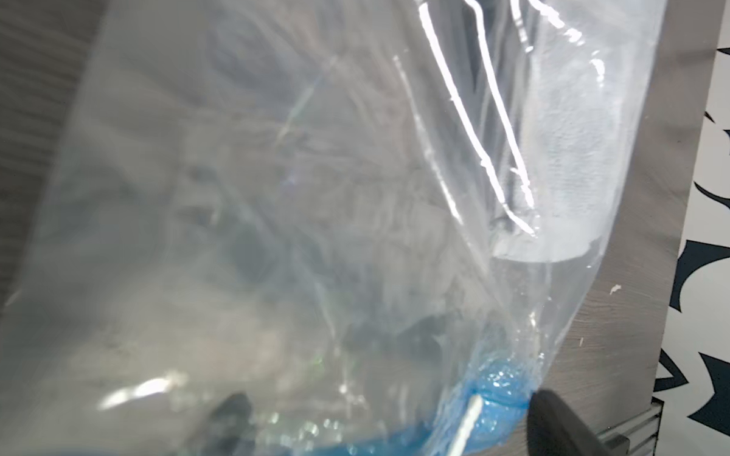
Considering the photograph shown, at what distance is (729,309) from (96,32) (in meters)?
0.85

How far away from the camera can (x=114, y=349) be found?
0.415ft

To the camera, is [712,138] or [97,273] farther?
[712,138]

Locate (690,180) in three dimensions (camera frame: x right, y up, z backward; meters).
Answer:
(0.508, 0.070, -0.610)

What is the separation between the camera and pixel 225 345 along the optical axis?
14.9 centimetres

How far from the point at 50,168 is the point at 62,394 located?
5.8 centimetres

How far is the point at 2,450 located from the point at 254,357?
6.8 centimetres

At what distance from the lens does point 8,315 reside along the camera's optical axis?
109 mm

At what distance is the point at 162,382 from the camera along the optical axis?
5.38 inches

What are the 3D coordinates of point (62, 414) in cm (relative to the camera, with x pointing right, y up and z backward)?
(-8.2, -4.7, -12.1)

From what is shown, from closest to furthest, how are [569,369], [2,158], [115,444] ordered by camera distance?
1. [2,158]
2. [115,444]
3. [569,369]

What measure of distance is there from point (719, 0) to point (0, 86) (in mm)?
876

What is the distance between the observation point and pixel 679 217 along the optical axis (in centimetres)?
59.6

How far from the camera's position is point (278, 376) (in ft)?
0.54

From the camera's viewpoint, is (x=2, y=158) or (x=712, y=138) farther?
(x=712, y=138)

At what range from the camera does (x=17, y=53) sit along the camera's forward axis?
0.10m

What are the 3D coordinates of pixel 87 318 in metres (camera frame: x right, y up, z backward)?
(-0.077, -0.023, -0.120)

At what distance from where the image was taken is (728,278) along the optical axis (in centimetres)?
63.9

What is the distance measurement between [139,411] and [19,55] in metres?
0.10

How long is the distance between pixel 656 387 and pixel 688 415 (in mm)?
51

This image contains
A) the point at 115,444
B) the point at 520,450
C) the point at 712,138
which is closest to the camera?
the point at 115,444

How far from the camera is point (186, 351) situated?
140 mm
